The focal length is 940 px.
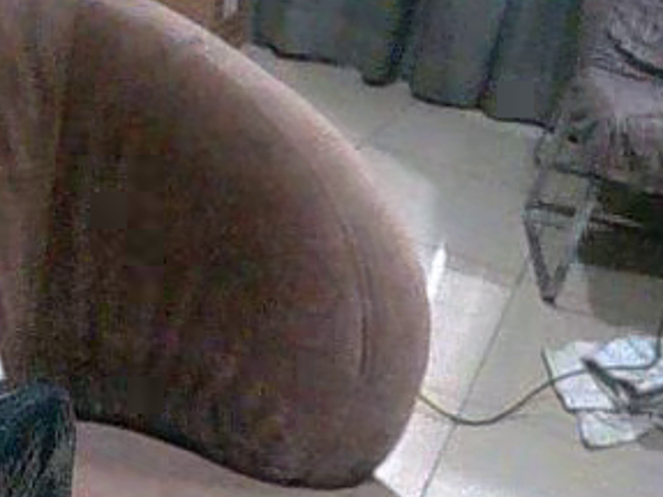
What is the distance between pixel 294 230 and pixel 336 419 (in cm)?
14.4

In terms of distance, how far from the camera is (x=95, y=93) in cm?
71.2

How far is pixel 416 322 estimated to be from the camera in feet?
2.29

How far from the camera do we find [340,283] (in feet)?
2.17

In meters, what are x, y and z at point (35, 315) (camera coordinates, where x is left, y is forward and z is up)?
(0.231, 0.724, -0.054)

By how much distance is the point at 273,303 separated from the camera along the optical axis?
67.9 centimetres

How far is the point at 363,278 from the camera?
666 mm

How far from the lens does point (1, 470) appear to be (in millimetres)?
76

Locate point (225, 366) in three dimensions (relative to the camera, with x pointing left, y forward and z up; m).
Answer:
(0.080, 0.696, -0.090)

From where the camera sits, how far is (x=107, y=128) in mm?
708

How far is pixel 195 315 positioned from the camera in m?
0.70

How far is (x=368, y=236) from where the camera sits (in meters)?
0.68

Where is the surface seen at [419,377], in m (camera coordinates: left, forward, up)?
(-0.067, 0.718, -0.101)

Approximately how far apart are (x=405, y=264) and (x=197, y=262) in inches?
6.05
